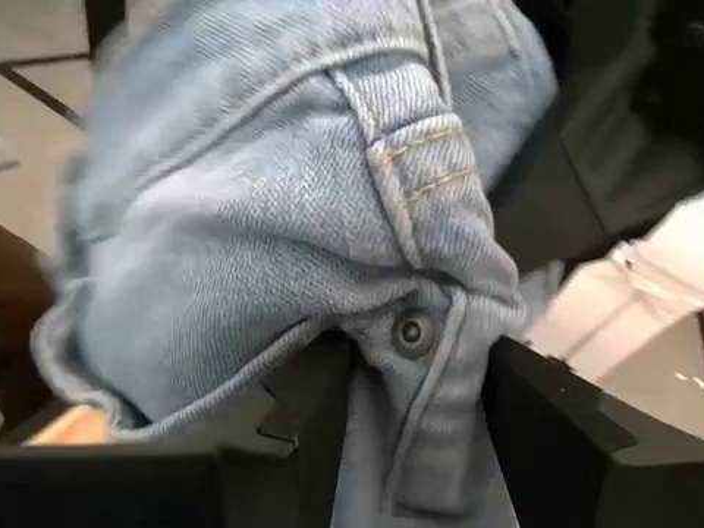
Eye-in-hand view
How much more distant from the viewpoint is pixel (40, 90) than the metal button located at (411, 332)?
a: 142.9 centimeters
b: 203.4 centimeters
c: 289.4 centimeters
d: 411.8 centimeters
-> b
What distance separates pixel (474, 387) from the metal button located at (411, 332)?
-> 1.8 centimeters
i need the depth for pixel (549, 395)
a: 21.3 centimeters
b: 12.4 centimeters
c: 7.2 centimeters
d: 36.6 centimeters
-> c
